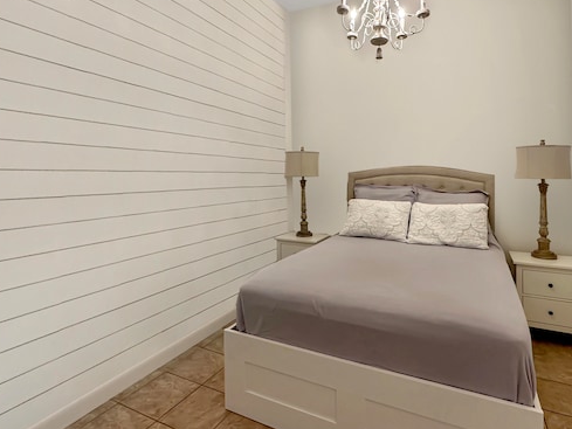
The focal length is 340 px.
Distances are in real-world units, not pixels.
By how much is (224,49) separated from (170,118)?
0.89m

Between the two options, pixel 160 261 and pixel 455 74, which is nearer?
pixel 160 261

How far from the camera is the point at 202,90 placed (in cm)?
261

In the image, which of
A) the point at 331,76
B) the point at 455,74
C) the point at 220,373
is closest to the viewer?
the point at 220,373

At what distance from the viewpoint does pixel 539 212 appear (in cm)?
255

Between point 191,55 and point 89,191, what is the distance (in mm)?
1242

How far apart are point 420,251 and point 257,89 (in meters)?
2.12

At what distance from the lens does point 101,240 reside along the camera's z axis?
194 centimetres

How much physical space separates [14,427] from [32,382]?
0.18 m

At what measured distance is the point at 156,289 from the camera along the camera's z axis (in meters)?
2.28

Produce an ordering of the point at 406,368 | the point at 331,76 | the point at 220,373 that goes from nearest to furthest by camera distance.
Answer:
the point at 406,368, the point at 220,373, the point at 331,76

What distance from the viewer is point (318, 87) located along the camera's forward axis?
11.8 feet

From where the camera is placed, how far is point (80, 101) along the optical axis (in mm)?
1836

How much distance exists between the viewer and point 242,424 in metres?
1.68

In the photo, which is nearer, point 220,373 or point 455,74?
point 220,373

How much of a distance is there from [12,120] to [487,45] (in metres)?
3.33

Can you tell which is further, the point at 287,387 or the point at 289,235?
the point at 289,235

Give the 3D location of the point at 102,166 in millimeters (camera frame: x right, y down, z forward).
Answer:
(-979, -254, 1939)

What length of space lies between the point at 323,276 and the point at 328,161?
206cm

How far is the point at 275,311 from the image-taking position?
162cm

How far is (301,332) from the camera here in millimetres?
1545

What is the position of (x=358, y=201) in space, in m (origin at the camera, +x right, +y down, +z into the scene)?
(0.65, -0.11, 2.93)

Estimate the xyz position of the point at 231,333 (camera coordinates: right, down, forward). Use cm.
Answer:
(-27, 62, 175)
